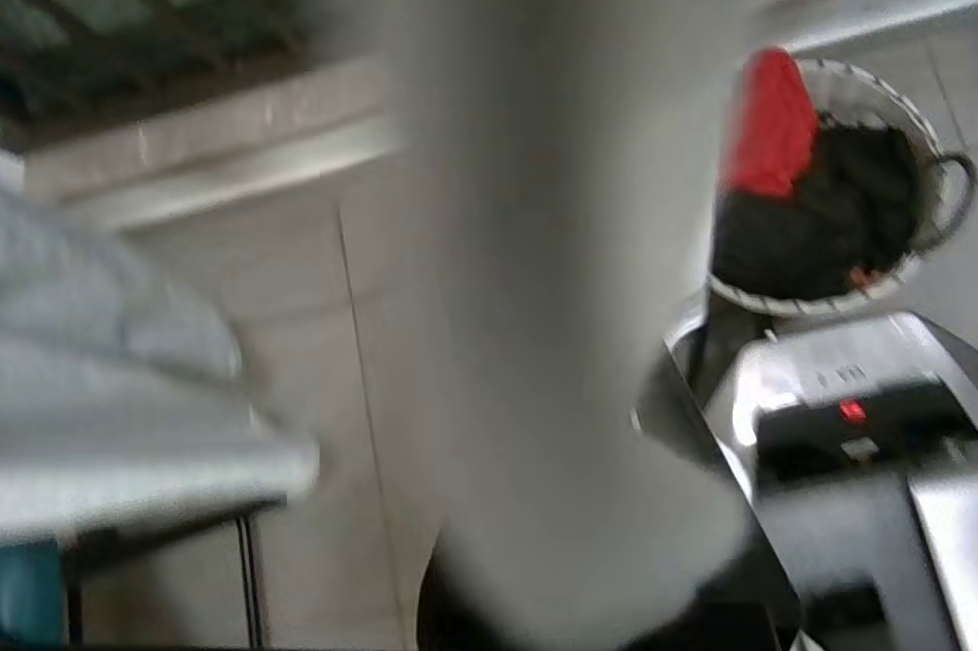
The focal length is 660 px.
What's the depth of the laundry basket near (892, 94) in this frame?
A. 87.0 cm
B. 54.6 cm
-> A.
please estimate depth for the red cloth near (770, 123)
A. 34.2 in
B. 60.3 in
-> A.
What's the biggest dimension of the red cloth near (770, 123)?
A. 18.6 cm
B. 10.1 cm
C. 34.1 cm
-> A.
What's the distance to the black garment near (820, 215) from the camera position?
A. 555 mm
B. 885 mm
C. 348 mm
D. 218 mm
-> B.
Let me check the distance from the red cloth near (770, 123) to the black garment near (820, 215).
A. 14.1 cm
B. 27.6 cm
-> A.
